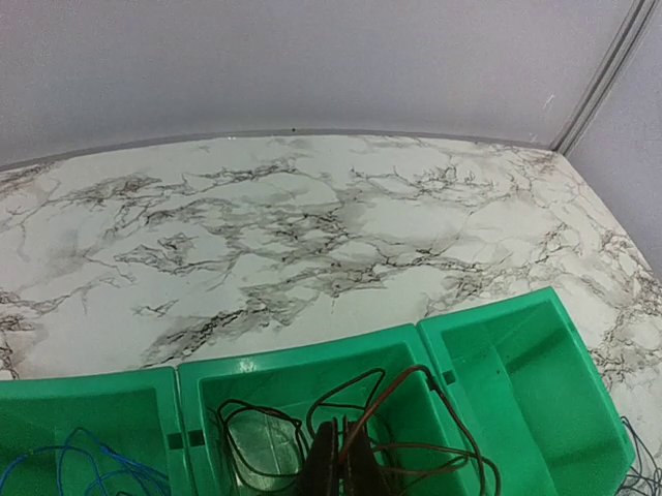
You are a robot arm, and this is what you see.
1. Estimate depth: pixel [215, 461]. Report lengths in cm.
~12.5 centimetres
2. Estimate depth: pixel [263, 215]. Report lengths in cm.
~31.3 centimetres
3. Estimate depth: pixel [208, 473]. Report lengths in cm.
~11.5 centimetres
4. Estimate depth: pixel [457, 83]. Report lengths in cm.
~43.4 centimetres
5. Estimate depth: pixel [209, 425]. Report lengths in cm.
~13.6 centimetres
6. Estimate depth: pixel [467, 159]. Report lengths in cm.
~45.0 centimetres
